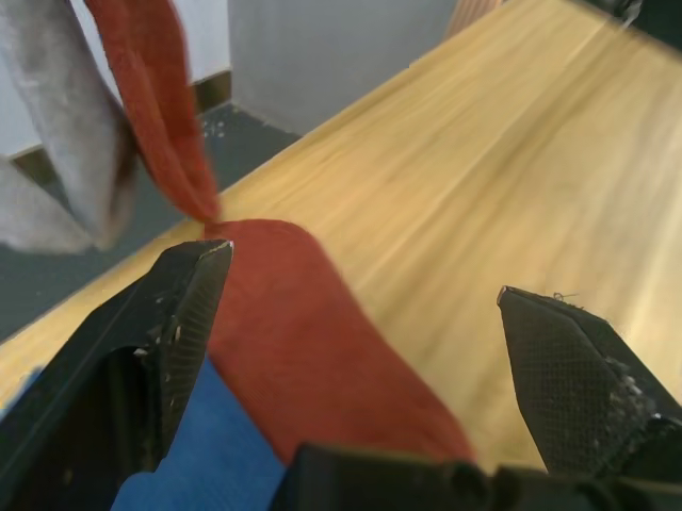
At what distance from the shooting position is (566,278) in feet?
0.805

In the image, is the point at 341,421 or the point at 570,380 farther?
the point at 341,421

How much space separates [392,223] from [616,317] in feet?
0.445

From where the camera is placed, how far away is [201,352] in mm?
82

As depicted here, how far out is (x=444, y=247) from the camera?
0.841ft

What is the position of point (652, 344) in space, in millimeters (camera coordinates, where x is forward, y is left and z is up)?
(221, -166, -48)

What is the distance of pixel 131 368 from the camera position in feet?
0.202

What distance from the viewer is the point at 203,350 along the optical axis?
8.3 centimetres

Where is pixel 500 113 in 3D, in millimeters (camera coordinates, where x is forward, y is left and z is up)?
(334, -127, 111)

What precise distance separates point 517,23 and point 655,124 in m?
0.173

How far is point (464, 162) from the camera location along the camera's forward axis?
29.9 centimetres

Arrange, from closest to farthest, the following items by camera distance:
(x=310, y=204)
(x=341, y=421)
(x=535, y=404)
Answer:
(x=535, y=404) < (x=341, y=421) < (x=310, y=204)

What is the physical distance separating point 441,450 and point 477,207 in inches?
6.16

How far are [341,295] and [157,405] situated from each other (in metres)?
0.163

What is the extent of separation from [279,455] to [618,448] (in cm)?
14.4

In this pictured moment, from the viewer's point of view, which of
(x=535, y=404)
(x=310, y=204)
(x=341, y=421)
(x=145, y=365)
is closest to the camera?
(x=145, y=365)

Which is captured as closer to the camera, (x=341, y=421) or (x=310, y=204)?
(x=341, y=421)

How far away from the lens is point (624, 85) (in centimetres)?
35.9

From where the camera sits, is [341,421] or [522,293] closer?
[522,293]

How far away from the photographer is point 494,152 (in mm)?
306

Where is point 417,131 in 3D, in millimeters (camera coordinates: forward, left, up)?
(318, -58, 92)

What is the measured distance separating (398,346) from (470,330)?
0.134 feet

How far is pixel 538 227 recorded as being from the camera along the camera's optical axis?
0.267 m
